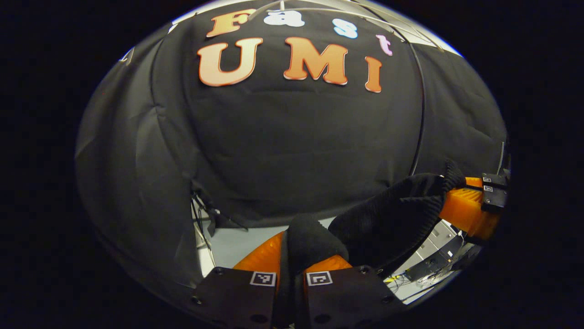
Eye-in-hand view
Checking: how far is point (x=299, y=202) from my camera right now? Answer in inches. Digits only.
39.8

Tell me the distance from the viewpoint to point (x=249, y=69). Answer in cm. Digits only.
53.7

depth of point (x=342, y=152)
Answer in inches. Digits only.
33.1

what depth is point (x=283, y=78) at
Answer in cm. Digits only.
59.0

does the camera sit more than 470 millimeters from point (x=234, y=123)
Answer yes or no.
Yes

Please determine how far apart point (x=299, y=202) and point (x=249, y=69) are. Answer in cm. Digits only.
98.5

